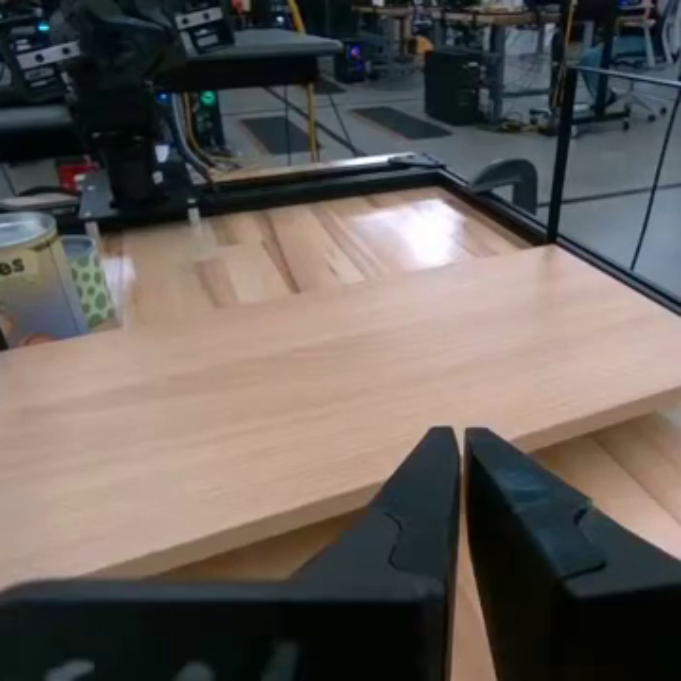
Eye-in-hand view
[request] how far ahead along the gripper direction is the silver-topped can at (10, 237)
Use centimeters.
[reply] 29.4 cm
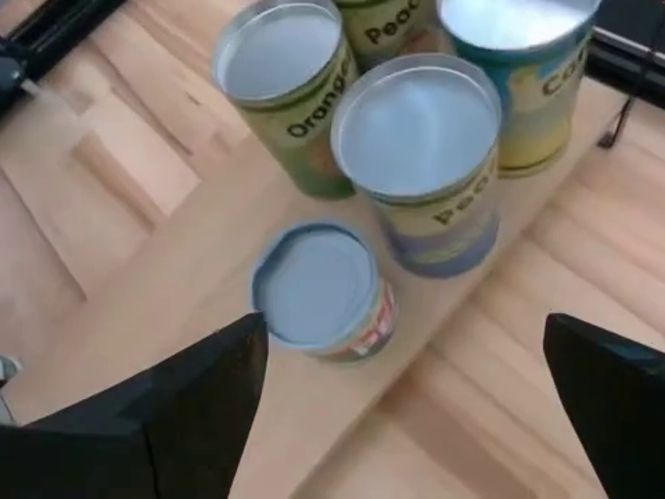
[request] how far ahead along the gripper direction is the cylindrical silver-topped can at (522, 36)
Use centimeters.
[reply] 10.6 cm
